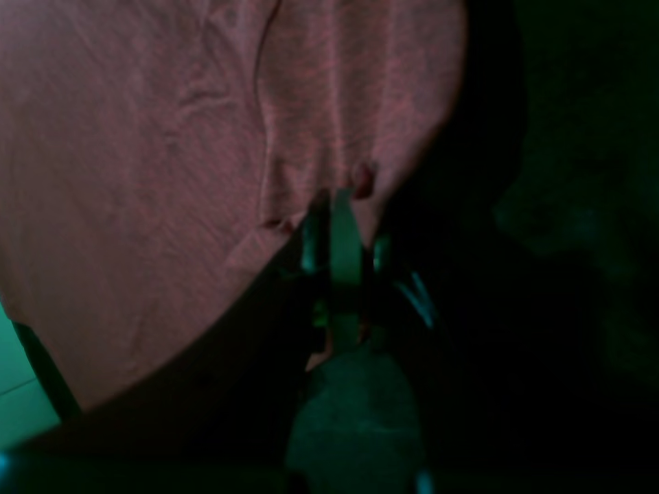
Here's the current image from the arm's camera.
Guess how far the point at x=94, y=215 is from the lens.
Around 27.8 cm

Does the point at x=220, y=289 or the point at x=580, y=47 sit farther from the camera?
The point at x=220, y=289

Distance between the point at x=632, y=151 and the point at x=526, y=220 please
Around 2.3 cm

What depth would a depth sensor at the camera report for the point at x=602, y=92?
Around 6.9 cm

Report the depth value at the point at x=632, y=151.
Around 6.9 cm

